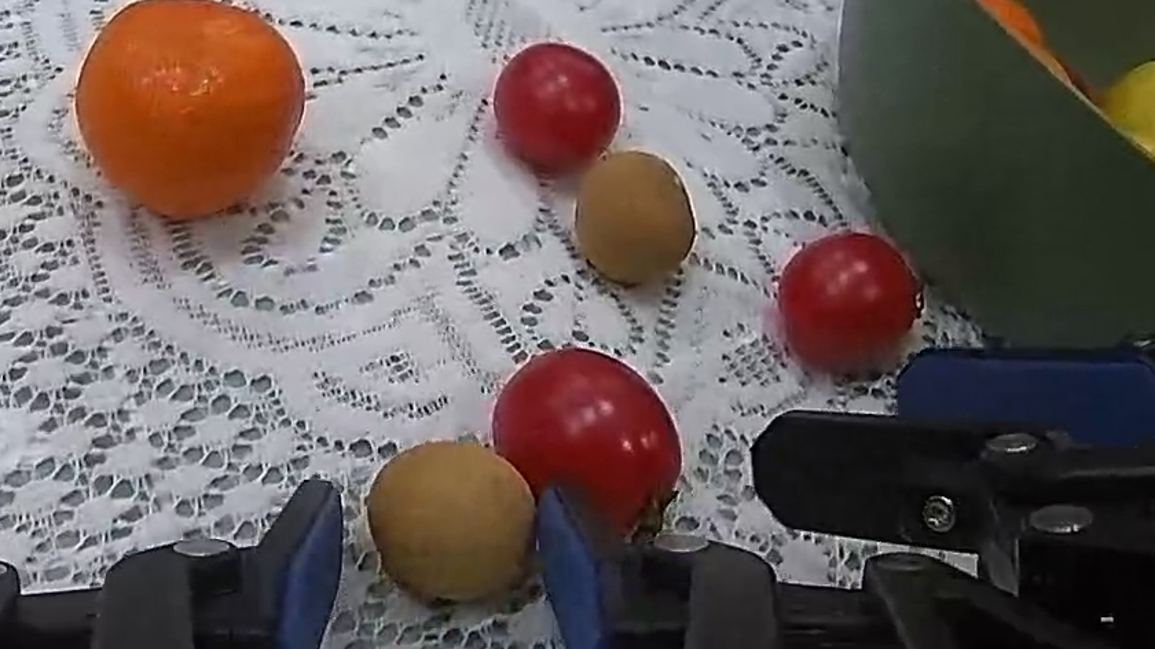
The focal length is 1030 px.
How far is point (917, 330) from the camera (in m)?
0.235
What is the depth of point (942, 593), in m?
0.088
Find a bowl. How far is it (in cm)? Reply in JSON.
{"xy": [1012, 194], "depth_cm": 19.8}
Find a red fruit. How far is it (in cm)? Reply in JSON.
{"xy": [851, 293], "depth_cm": 20.9}
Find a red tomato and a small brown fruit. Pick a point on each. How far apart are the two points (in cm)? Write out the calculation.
Red tomato: at (576, 418), depth ≈ 16.9 cm
Small brown fruit: at (447, 510), depth ≈ 15.6 cm
Difference in the image plane ≈ 2.5 cm
Depth difference = 16.9 - 15.6 = 1.3 cm
Total distance = √(difference in the image plane² + depth difference²) = √(2.5² + 1.3²) = 2.8 cm
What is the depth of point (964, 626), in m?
0.084
